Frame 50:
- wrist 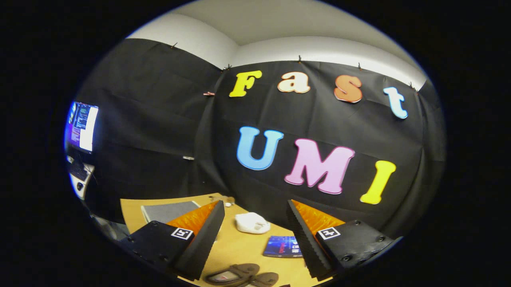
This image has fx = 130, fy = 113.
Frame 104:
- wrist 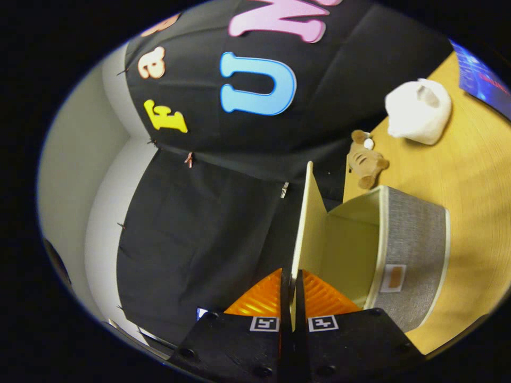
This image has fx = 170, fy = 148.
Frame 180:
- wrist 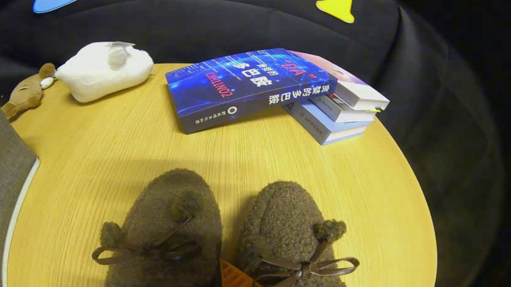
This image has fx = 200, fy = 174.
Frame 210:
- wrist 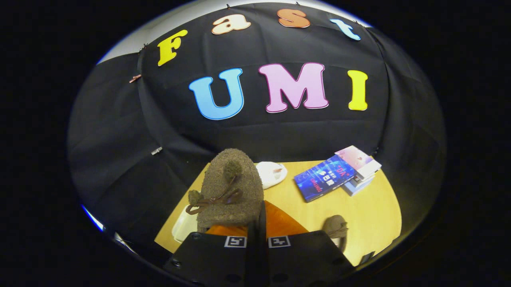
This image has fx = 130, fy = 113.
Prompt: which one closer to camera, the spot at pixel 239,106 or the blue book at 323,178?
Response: blue book at 323,178

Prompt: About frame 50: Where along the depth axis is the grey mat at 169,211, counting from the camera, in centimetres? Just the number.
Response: 40.7

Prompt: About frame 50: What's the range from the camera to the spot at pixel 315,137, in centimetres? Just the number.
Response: 72.6

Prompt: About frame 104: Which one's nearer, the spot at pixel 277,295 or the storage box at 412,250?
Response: spot at pixel 277,295

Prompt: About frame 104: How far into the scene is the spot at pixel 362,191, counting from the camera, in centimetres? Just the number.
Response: 51.7

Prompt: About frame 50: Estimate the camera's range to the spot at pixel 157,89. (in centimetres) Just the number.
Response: 75.6

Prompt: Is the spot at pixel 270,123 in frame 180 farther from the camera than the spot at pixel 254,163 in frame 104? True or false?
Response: False

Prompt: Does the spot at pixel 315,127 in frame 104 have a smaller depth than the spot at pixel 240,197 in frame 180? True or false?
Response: False

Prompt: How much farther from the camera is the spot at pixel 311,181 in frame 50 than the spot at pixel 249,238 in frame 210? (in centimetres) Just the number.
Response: 63.8

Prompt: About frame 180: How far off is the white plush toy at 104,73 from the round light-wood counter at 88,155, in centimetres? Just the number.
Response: 18.0

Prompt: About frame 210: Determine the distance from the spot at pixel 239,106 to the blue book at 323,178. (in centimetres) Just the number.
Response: 62.7

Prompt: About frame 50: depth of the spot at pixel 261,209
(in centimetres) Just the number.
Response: 84.5

